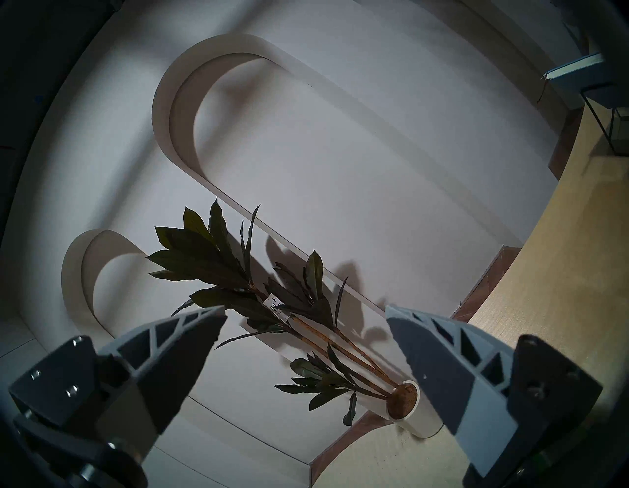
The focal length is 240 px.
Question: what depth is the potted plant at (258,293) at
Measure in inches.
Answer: roughly 40.3 inches

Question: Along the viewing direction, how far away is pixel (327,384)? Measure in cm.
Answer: roughly 85.5 centimeters

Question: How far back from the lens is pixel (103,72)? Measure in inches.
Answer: roughly 43.5 inches

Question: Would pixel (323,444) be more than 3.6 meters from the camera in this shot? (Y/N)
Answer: N

